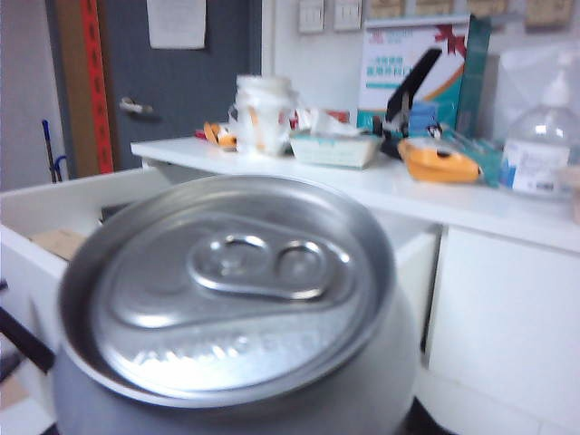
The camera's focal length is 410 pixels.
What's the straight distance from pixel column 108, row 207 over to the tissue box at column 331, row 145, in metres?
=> 0.396 metres
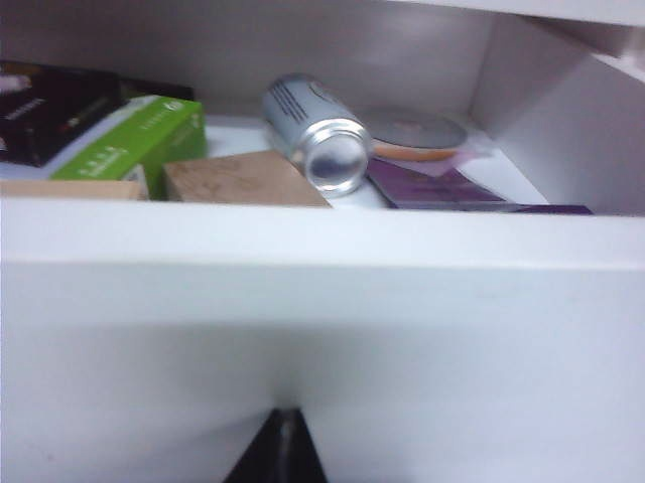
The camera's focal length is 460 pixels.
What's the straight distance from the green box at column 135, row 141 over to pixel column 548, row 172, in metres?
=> 0.318 metres
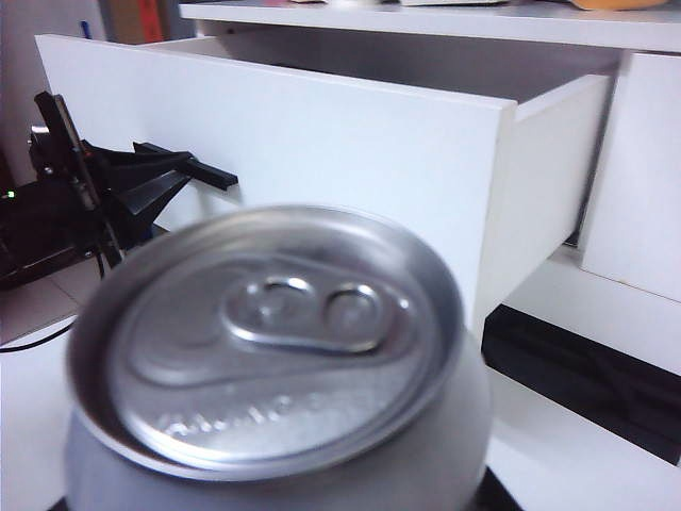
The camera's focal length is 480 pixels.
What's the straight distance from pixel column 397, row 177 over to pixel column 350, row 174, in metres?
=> 0.037 metres
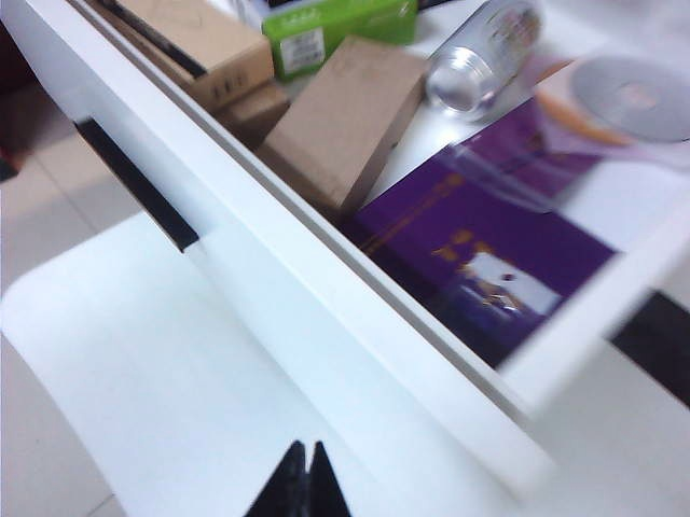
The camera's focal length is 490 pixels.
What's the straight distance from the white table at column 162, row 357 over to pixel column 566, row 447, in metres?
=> 0.388 metres
